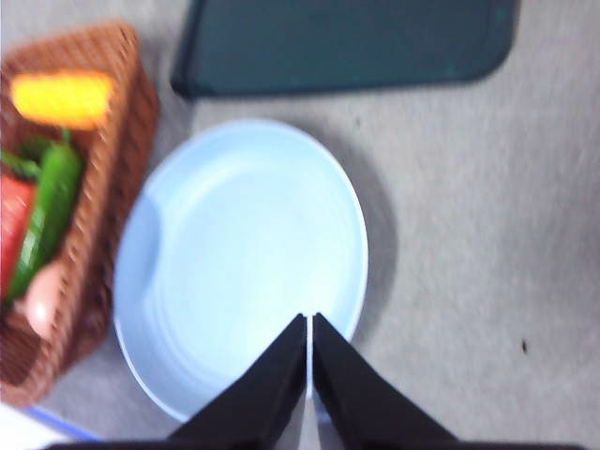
Taking depth into account, the plate at (235, 254) and point (515, 307) are 18.1cm apart.
Measured from the camera, the egg at (43, 302) is 30.9cm away.
The plate at (235, 254) appears at a camera distance of 30.4cm.
From the lens, point (540, 112) is about 23.4cm away.
Judging by eye, point (153, 367) is 29.5cm from the camera.
From the viewpoint of this photo, point (515, 307) is 21.9cm away.
The depth of point (549, 342) is 20.8cm.
